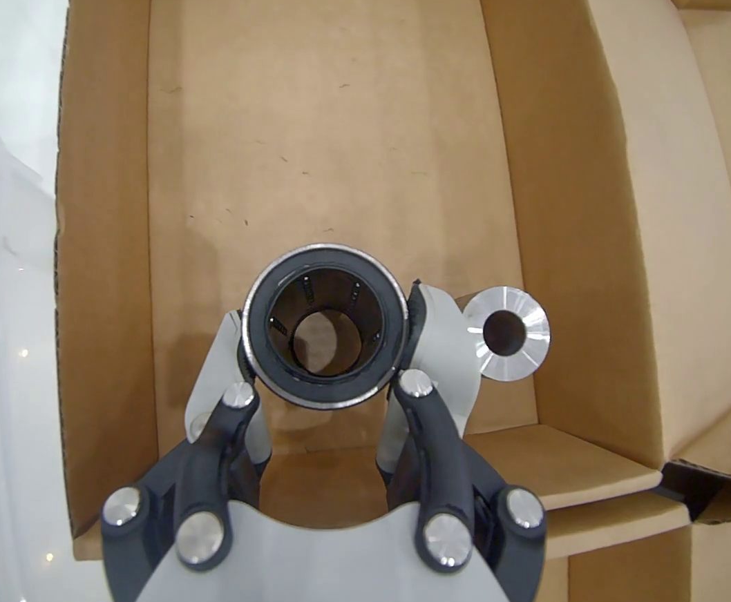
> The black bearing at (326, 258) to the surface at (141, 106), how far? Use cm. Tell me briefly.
The black bearing at (326, 258) and the surface at (141, 106) are 14.4 centimetres apart.
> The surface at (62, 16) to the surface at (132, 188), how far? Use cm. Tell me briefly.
The surface at (62, 16) and the surface at (132, 188) are 14.0 centimetres apart.
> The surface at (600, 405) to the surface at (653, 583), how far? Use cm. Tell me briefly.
The surface at (600, 405) and the surface at (653, 583) are 8.3 centimetres apart.
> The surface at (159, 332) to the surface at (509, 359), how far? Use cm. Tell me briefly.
The surface at (159, 332) and the surface at (509, 359) are 16.2 centimetres apart.
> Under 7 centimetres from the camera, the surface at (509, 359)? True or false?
False.
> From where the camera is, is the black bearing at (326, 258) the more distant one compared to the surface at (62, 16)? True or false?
False.
